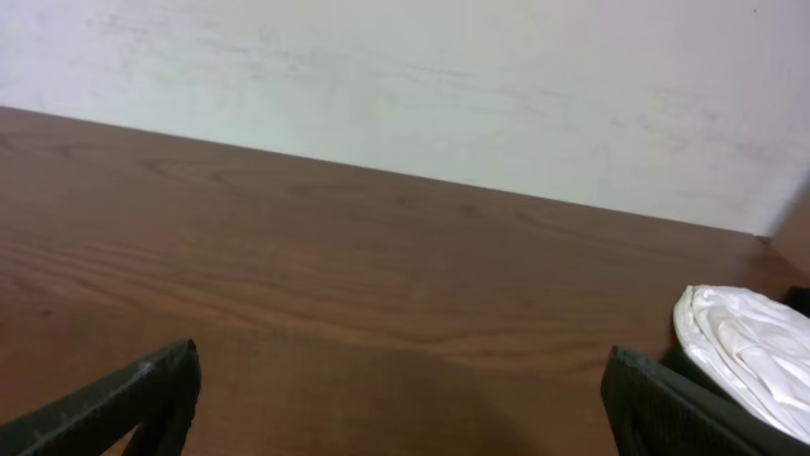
Question: How long is a straight line from the fingertips to the white garment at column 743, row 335?
[A] 11.9 cm
[B] 6.4 cm
[C] 40.4 cm
[D] 21.9 cm
Answer: [C] 40.4 cm

